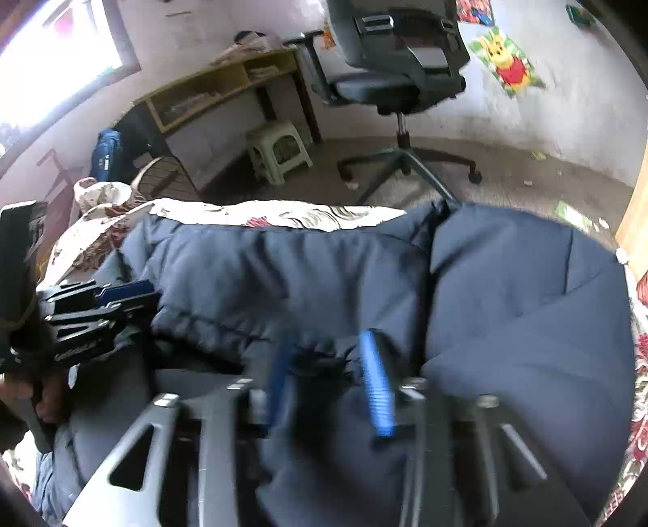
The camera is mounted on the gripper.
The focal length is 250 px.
[INFO] the spot at pixel (x=304, y=275) depth: 142 mm.
[INFO] the spot at pixel (x=338, y=97) depth from viewpoint: 607 mm.
[INFO] far object the spot at pixel (x=202, y=137) vs the spot at pixel (x=146, y=123): The spot at pixel (x=202, y=137).
[INFO] the spot at pixel (x=264, y=153) z distance from camera: 1134 mm.
